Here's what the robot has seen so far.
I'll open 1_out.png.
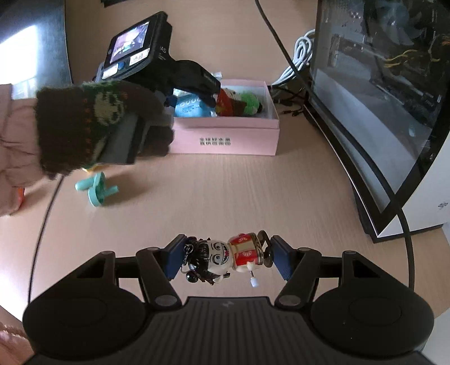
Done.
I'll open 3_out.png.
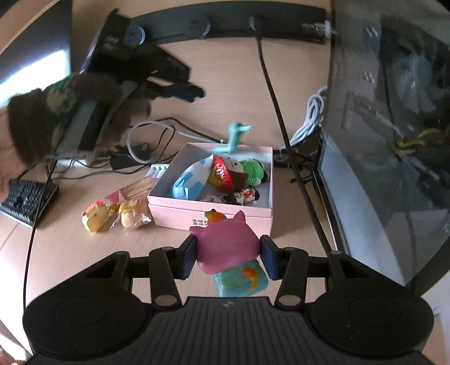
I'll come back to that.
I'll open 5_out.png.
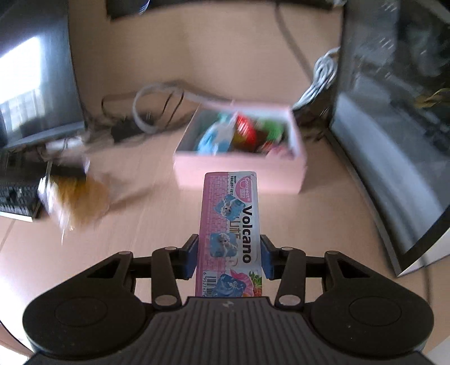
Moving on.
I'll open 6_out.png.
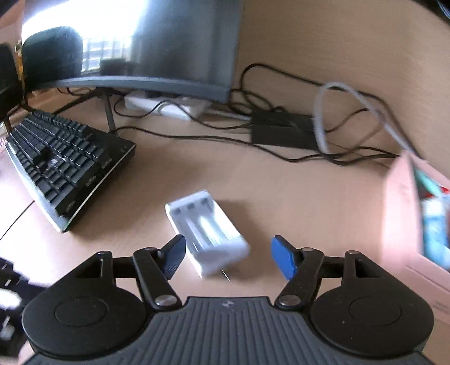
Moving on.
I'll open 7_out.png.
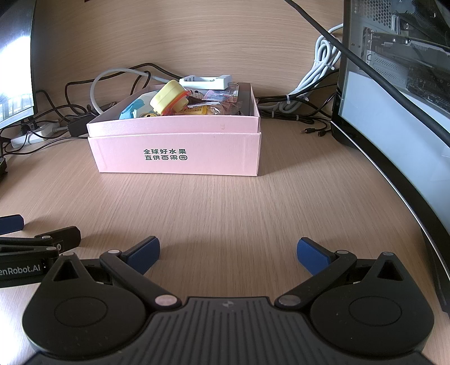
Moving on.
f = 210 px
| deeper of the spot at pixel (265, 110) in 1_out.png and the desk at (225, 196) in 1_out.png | spot at pixel (265, 110) in 1_out.png |
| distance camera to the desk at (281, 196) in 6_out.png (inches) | 9.4 |
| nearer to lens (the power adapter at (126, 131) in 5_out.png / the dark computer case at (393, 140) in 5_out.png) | dark computer case |
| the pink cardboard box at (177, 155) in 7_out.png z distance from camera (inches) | 8.4 |
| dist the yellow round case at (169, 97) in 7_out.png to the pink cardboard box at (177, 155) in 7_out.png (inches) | 2.4 |
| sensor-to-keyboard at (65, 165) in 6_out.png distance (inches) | 7.7 |
